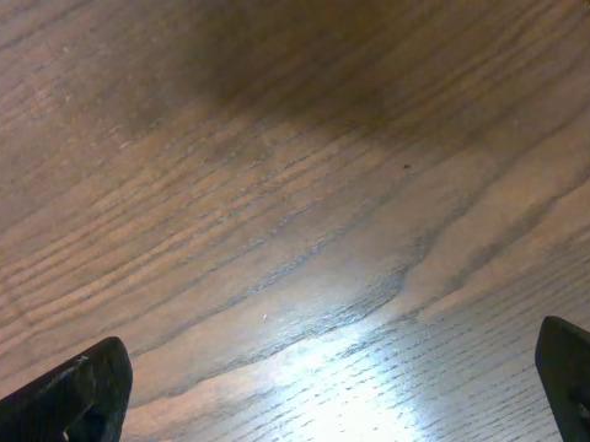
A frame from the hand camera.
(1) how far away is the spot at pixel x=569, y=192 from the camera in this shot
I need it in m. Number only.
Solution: 0.164
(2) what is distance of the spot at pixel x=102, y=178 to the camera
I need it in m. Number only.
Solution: 0.187
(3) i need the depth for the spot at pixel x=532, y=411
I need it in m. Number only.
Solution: 0.179
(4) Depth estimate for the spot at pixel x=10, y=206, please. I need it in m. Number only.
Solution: 0.194
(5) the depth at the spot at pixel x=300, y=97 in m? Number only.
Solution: 0.172
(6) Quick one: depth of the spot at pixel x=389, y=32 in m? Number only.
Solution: 0.164
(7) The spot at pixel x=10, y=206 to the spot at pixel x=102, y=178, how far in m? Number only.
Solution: 0.048
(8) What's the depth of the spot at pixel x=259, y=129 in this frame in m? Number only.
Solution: 0.175
